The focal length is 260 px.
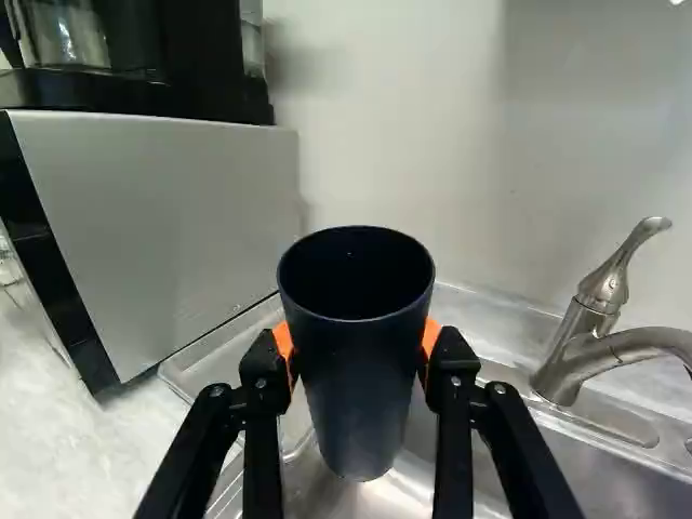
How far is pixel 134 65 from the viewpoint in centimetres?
28.2

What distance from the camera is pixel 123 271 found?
11.00 inches

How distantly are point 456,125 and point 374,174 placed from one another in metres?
0.158

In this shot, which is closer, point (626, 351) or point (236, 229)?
point (626, 351)

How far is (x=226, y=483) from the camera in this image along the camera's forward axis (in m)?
0.253

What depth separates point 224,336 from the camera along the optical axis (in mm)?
422

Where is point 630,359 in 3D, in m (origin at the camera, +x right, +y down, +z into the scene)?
(0.268, 0.088, 0.242)

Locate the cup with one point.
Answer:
(358,373)

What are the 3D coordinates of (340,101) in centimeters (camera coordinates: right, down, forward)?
(-2.8, -30.7, 47.1)

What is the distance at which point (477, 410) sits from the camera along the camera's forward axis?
0.372 ft

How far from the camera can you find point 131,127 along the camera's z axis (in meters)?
0.251

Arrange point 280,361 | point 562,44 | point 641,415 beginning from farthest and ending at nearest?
point 641,415 > point 562,44 > point 280,361

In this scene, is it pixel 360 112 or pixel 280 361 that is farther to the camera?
pixel 360 112

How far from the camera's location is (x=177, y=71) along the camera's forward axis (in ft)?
0.979

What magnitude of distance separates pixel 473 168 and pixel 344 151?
23.8cm

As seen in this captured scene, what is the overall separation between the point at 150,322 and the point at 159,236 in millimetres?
111

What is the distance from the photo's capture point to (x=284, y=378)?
5.14 inches

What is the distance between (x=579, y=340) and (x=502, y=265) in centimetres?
16.7
